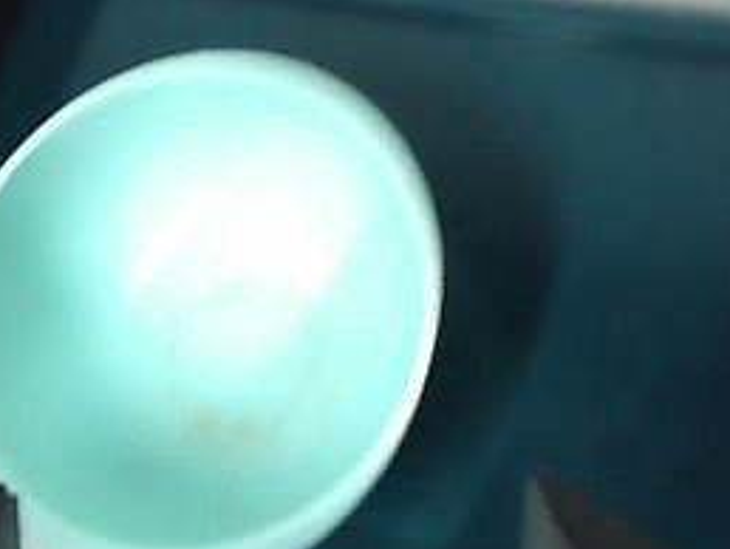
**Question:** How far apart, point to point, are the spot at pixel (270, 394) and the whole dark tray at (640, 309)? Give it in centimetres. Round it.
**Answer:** 10 centimetres

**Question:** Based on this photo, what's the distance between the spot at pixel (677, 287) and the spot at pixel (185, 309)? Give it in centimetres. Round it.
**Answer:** 13 centimetres

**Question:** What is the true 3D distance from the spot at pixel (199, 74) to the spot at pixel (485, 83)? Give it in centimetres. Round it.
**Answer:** 8 centimetres

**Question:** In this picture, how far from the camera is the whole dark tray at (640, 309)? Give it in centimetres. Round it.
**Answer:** 32 centimetres

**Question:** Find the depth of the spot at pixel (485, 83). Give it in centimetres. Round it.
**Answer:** 35 centimetres

